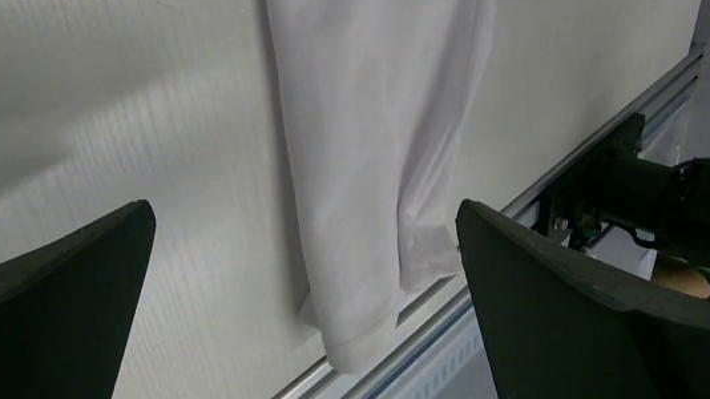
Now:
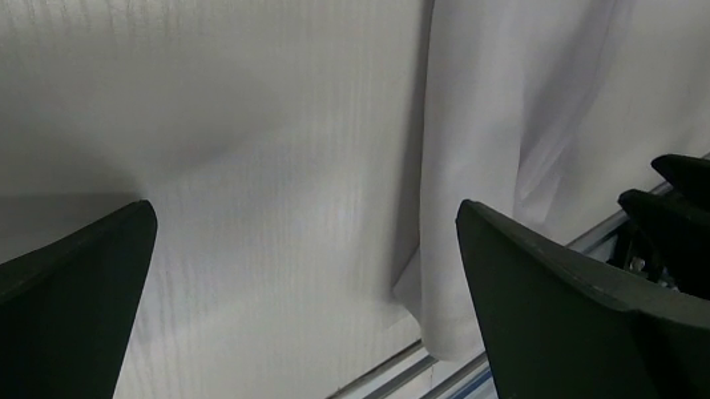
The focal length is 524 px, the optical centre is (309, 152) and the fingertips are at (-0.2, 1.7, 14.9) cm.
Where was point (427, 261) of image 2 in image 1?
[316, 295]
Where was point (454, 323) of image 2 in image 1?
[347, 344]
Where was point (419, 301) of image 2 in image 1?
[317, 325]
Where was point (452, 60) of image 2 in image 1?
[301, 132]
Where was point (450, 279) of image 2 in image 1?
[337, 309]
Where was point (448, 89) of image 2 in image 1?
[303, 156]
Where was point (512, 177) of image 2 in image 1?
[390, 207]
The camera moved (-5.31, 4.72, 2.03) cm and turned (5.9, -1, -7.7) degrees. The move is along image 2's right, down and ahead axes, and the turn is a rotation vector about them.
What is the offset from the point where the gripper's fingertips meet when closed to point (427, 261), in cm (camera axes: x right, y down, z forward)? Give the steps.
Same point in image 1: (316, 295)
Lens distortion: small
Without the rotation = (316, 295) rotated by (-5.9, 1, 7.7) degrees = (302, 355)
Parallax in x = 302 − 427 = -125 px
Pixels from centre = 302 − 309 = -7 px
Depth = (focal length × move right − pixels from centre × move ahead) / parallax = (524 × (-5.31) − (-7) × 2.03) / (-125) = (-2782.44 − (-14.21)) / (-125) = -2768.23 / (-125) = 22.1 cm
Right of the camera = (x − centre x) × depth / focal length = (427 − 309) × 22.1 / 524 = 5.0 cm
Down from the camera = (y − centre y) × depth / focal length = (261 − 152) × 22.1 / 524 = 4.6 cm
From the fingertips = (right, down, depth) − fingertips = (5.0, 4.6, 22.1) − (-0.2, 1.7, 14.9) = (5.2, 2.9, 7.2) cm
Between the fingers? no
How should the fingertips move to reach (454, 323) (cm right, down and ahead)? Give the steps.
Same point in image 1: (347, 344)
Lens distortion: small
Without the rotation = (347, 344) rotated by (-5.9, 1, 7.7) degrees = (327, 412)
Parallax in x = 327 − 454 = -127 px
Pixels from centre = 327 − 309 = 18 px
Depth = (focal length × move right − pixels from centre × move ahead) / parallax = (524 × (-5.31) − 18 × 2.03) / (-127) = (-2782.44 − 36.54) / (-127) = -2818.98 / (-127) = 22.2 cm
Right of the camera = (x − centre x) × depth / focal length = (454 − 309) × 22.2 / 524 = 6.1 cm
Down from the camera = (y − centre y) × depth / focal length = (323 − 152) × 22.2 / 524 = 7.2 cm
From the fingertips = (right, down, depth) − fingertips = (6.1, 7.2, 22.2) − (-0.2, 1.7, 14.9) = (6.3, 5.5, 7.3) cm
Between the fingers? no
